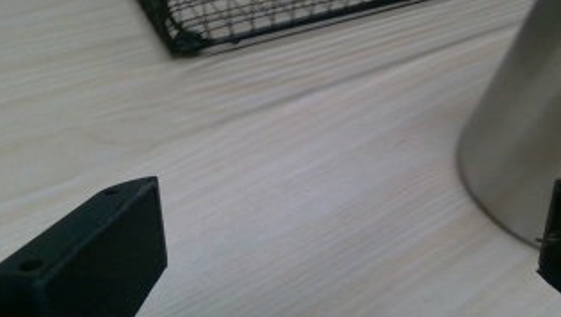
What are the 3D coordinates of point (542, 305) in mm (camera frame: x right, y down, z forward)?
(102, 58, 140)

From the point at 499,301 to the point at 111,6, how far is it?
27.1cm

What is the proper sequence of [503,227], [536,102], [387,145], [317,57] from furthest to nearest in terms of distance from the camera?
[317,57], [387,145], [503,227], [536,102]

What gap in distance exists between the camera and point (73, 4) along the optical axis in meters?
0.26

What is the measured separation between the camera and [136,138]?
0.620 ft

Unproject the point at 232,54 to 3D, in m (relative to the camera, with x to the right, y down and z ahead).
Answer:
(-0.027, -0.061, 0.231)

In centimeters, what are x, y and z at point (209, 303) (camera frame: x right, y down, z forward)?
(-2.6, 5.3, 14.1)

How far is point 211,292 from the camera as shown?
144 mm

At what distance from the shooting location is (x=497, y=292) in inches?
5.62

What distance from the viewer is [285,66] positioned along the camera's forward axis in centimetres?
22.6

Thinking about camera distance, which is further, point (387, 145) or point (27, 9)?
point (27, 9)

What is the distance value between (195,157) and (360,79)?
10.3 centimetres

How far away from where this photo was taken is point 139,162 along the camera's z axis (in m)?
0.18

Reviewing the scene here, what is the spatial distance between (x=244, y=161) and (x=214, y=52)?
0.271 feet

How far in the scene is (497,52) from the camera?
24.3 centimetres

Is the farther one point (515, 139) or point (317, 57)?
point (317, 57)

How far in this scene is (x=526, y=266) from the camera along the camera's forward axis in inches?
5.88

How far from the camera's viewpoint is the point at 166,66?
0.728ft

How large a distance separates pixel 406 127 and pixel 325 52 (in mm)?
72

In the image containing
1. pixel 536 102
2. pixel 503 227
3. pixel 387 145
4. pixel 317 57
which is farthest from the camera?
pixel 317 57

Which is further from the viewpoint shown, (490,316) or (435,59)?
(435,59)

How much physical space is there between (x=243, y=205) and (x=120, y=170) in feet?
0.19

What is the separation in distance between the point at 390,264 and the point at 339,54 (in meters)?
0.14
